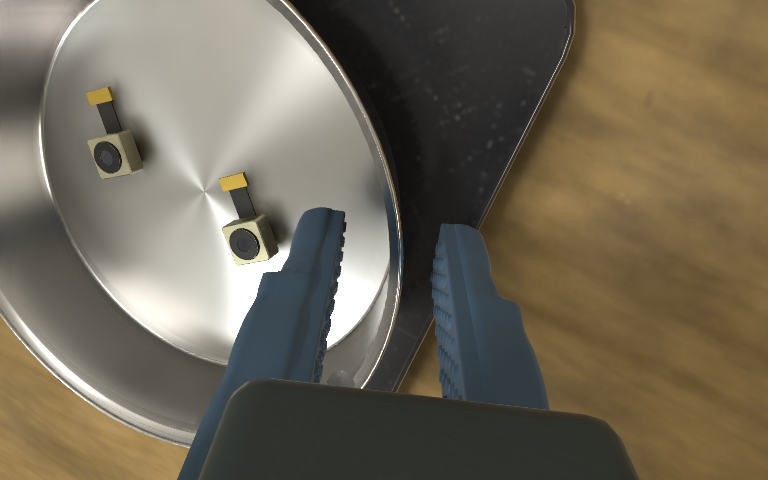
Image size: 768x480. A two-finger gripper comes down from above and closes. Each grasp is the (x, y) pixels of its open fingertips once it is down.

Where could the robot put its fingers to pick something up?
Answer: [[210, 245], [305, 225]]

